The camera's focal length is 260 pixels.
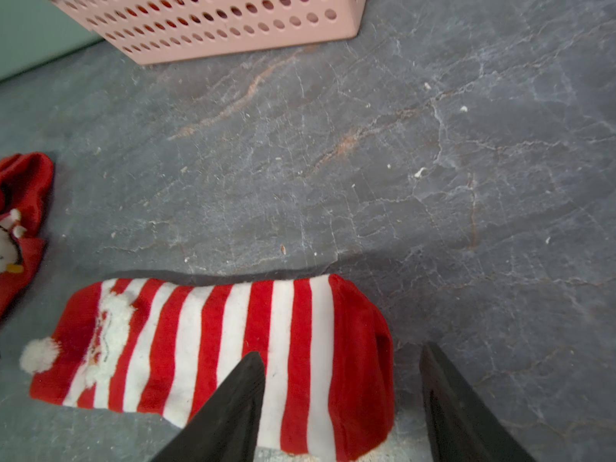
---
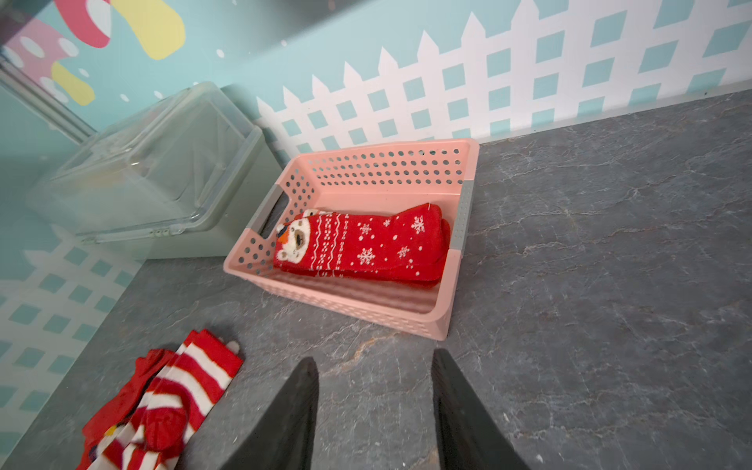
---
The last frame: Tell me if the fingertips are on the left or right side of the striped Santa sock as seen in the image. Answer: Right
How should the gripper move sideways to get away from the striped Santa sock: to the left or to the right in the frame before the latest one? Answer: Right
